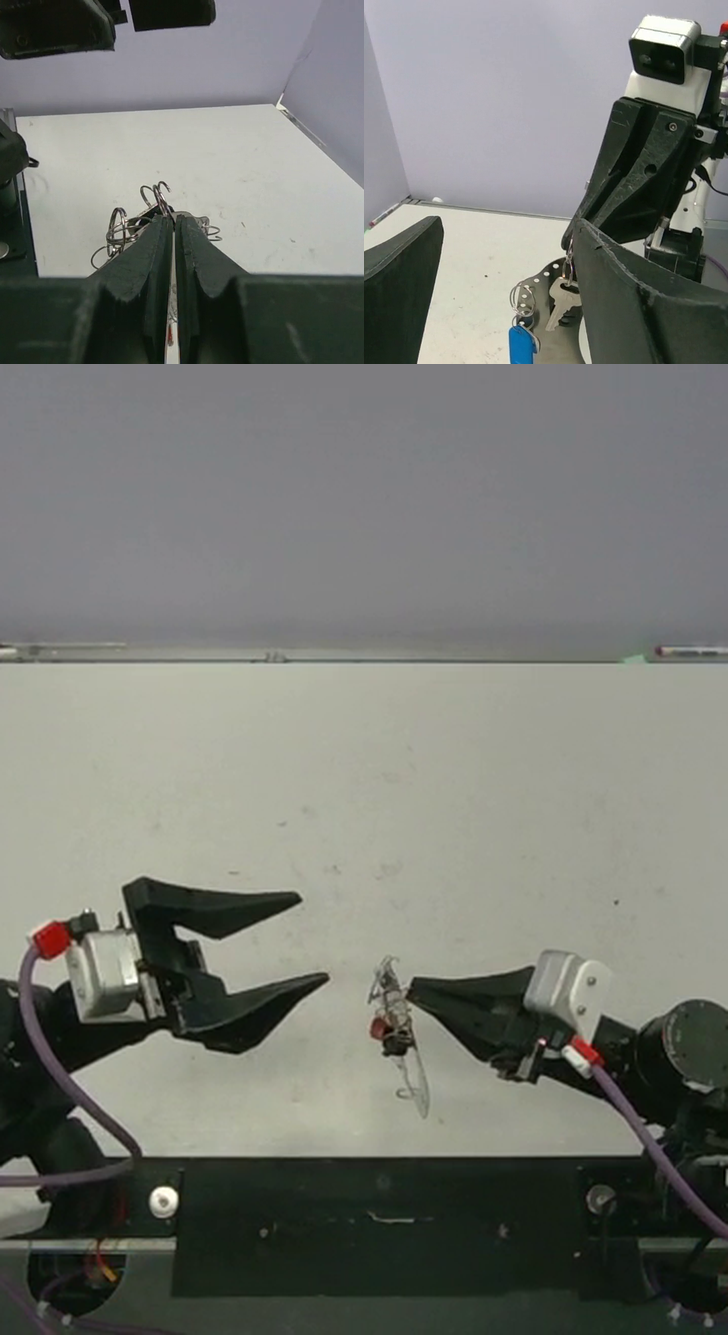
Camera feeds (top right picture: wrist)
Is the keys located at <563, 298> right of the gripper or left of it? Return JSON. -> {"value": "right"}
